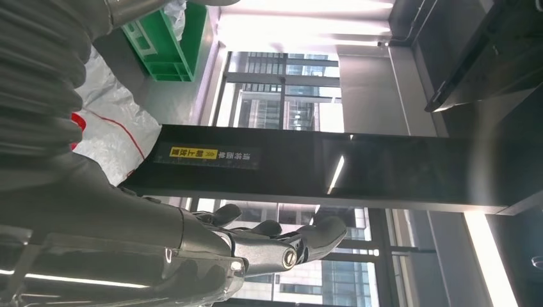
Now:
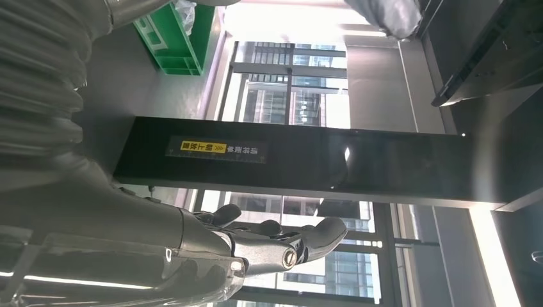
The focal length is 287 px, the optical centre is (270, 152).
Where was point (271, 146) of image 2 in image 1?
[264, 152]
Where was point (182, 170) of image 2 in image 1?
[172, 177]
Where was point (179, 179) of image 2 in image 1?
[170, 187]
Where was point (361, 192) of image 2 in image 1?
[357, 197]
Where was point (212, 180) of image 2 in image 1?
[204, 187]
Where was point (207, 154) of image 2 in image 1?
[197, 160]
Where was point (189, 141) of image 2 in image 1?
[178, 147]
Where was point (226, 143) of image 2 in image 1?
[218, 149]
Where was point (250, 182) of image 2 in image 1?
[242, 189]
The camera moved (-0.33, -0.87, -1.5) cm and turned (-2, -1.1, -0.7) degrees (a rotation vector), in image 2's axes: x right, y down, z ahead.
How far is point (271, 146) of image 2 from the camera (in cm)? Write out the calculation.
Same point in image 1: (264, 152)
Lens distortion: small
Corrected for the turn = (264, 152) rotated by (2, 1.1, 0.7) degrees = (270, 142)
Disparity in y = 142 − 146 = -4 px, too small to triangulate
Depth by eye ≈ 56.3 cm
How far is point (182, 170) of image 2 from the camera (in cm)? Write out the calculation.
Same point in image 1: (172, 177)
Lens distortion: small
Corrected for the turn = (172, 177) rotated by (2, 1.1, 0.7) degrees = (178, 166)
Disparity in x = 178 − 182 = -4 px, too small to triangulate
Depth by eye ≈ 54.0 cm
